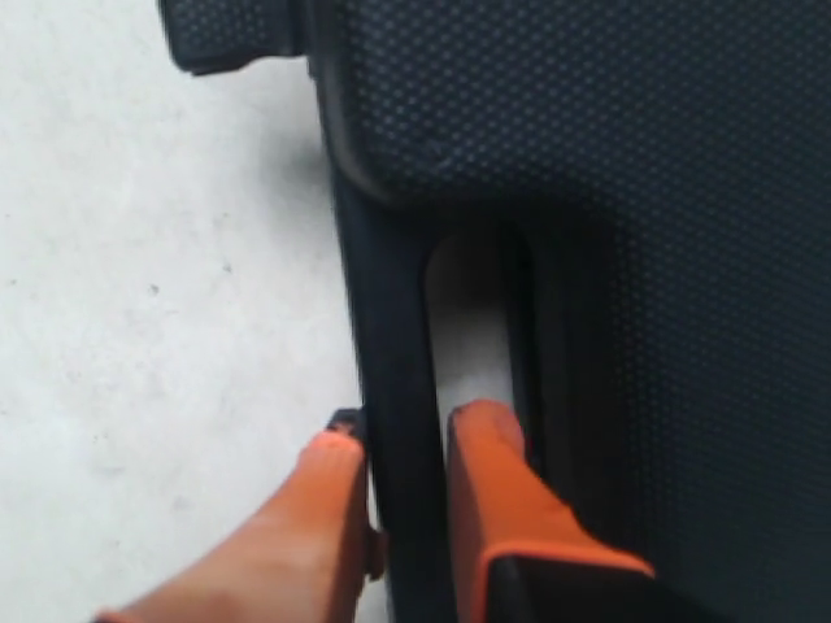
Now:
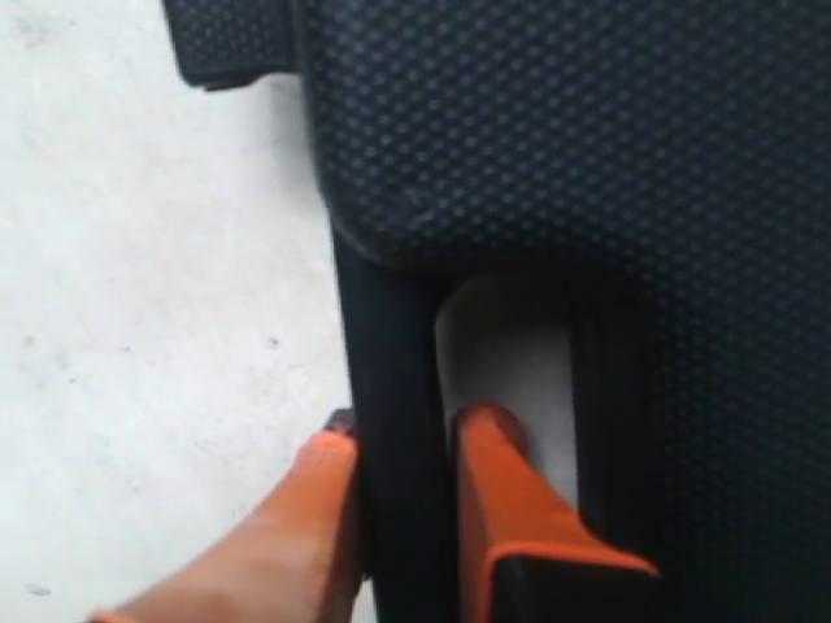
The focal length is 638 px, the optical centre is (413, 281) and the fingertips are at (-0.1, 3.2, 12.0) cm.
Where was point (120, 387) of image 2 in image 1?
[1, 317]
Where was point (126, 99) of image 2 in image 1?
[45, 56]
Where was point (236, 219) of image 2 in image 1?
[135, 176]
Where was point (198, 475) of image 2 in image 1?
[66, 404]
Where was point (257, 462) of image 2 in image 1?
[126, 395]
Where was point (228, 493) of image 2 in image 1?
[94, 421]
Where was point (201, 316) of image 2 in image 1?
[90, 259]
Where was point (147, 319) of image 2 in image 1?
[36, 256]
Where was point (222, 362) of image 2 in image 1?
[104, 303]
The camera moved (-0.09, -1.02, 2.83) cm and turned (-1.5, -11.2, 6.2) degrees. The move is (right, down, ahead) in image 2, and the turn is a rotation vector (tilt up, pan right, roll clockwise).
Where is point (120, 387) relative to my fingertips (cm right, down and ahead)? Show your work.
In image 1: (1, 317)
Lens distortion: small
With the camera's turn undone = (1, 317) rotated by (1.5, 11.2, -6.2) degrees = (165, 331)
Disparity in y = 331 − 387 = -56 px
Pixels from centre = 331 − 281 = 50 px
Depth = (focal length × move down − pixels from centre × move ahead) / disparity = (638 × (-1.02) − 50 × 2.83) / (-56) = (-650.76 − 141.5) / (-56) = -792.26 / (-56) = 14.1 cm
Right of the camera = (x − centre x) × depth / focal length = (120 − 413) × 14.1 / 638 = -6.5 cm
Down from the camera = (y − centre y) × depth / focal length = (387 − 281) × 14.1 / 638 = 2.3 cm
From the fingertips = (right, down, depth) − fingertips = (-6.5, 2.3, 14.1) − (-0.1, 3.2, 12.0) = (-6.4, -0.9, 2.1) cm
Between the fingers? no
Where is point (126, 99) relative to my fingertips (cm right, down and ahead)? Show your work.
In image 1: (45, 56)
Lens distortion: small
With the camera's turn undone = (45, 56) rotated by (1.5, 11.2, -6.2) degrees = (173, 89)
Disparity in x = 173 − 126 = 47 px
Pixels from centre = 173 − 413 = -240 px
Depth = (focal length × move right − pixels from centre × move ahead) / disparity = (638 × (-0.09) − (-240) × 2.83) / 47 = (-57.42 − (-679.2)) / 47 = 621.78 / 47 = 13.2 cm
Right of the camera = (x − centre x) × depth / focal length = (126 − 413) × 13.2 / 638 = -5.9 cm
Down from the camera = (y − centre y) × depth / focal length = (99 − 281) × 13.2 / 638 = -3.8 cm
From the fingertips = (right, down, depth) − fingertips = (-5.9, -3.8, 13.2) − (-0.1, 3.2, 12.0) = (-5.8, -7.0, 1.2) cm
Between the fingers? no
